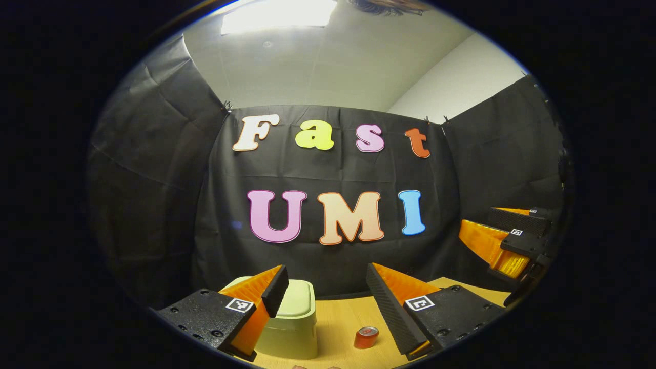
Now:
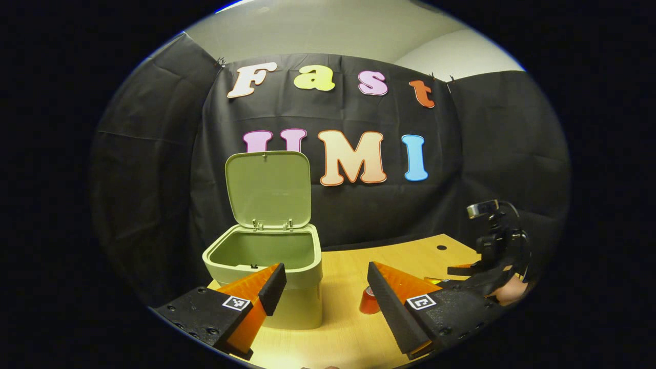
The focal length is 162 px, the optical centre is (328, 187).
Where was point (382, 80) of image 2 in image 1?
[379, 133]
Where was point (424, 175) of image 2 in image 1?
[421, 228]
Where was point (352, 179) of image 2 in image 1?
[351, 239]
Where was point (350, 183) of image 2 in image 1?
[349, 242]
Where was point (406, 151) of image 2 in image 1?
[403, 207]
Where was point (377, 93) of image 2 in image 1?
[374, 149]
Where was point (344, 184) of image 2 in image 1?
[342, 243]
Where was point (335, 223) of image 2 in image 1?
[334, 276]
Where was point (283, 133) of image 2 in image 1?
[284, 194]
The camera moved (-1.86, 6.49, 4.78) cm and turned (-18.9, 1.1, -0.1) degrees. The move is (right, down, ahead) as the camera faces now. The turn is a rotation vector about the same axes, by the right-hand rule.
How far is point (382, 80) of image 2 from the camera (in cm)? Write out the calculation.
In image 1: (379, 133)
Lens distortion: too large to triangulate
Depth ~ 71.7 cm
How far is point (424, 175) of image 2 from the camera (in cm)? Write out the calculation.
In image 1: (421, 228)
Lens distortion: too large to triangulate
Depth ~ 75.8 cm
